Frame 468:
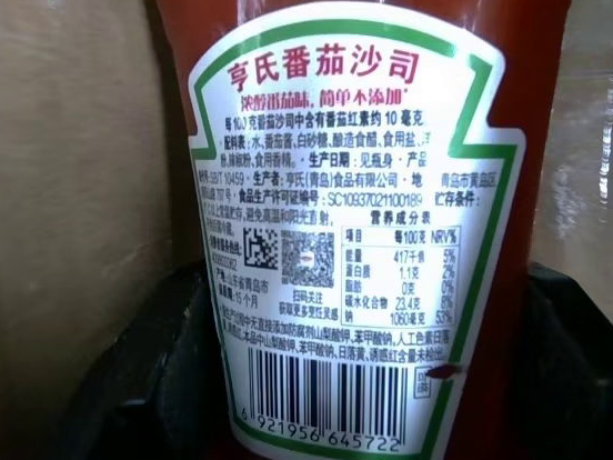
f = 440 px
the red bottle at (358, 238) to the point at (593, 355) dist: 0.04 m
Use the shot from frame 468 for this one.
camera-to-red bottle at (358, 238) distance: 0.06 m
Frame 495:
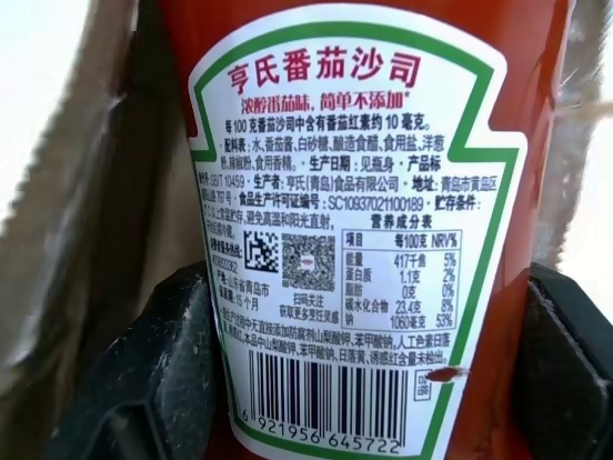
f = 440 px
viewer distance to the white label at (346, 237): 0.06 m
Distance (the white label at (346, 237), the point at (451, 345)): 0.02 m
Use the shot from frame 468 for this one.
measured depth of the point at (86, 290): 0.08 m
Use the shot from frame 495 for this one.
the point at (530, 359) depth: 0.07 m
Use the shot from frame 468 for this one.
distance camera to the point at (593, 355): 0.06 m
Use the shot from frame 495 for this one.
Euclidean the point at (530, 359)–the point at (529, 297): 0.01 m
